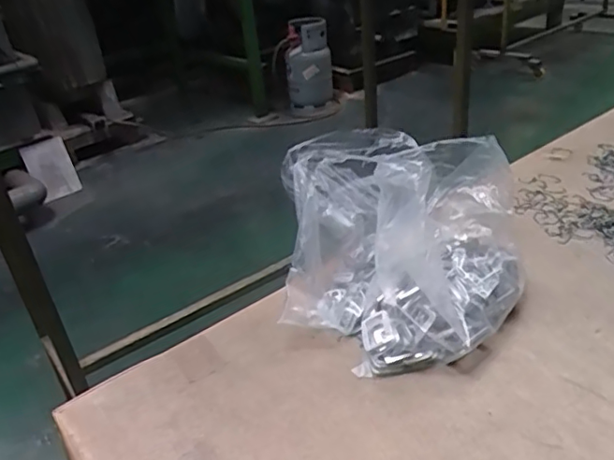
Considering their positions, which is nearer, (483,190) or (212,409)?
(212,409)

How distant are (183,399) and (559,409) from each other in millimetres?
392

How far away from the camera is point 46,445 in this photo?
1.610m

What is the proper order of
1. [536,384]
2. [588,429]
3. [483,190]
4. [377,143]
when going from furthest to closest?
1. [377,143]
2. [483,190]
3. [536,384]
4. [588,429]

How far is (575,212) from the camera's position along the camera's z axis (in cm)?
89.5

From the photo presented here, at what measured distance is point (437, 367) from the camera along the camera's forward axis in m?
0.624

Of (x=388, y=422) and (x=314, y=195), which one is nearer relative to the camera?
(x=388, y=422)

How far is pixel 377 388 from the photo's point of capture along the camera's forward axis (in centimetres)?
60.9

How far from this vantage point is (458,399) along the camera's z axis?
58.4 cm

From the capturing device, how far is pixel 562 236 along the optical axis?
0.840 metres

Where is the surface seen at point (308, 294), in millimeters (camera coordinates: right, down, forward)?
(2, 81, 695)

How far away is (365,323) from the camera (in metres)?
0.658

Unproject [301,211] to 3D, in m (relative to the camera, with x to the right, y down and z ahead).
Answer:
(-0.007, -0.024, 0.732)

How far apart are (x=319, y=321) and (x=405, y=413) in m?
0.152

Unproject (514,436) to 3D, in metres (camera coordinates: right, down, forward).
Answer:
(0.198, 0.198, 0.537)

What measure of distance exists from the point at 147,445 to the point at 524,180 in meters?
0.770

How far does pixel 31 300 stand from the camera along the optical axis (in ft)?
4.262

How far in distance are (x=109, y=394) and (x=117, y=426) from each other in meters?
0.058

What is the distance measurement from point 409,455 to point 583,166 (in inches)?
29.28

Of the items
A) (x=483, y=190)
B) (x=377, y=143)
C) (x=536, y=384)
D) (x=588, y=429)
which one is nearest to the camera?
(x=588, y=429)

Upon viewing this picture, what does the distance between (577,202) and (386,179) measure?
0.420 metres

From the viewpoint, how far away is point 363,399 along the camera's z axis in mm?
595
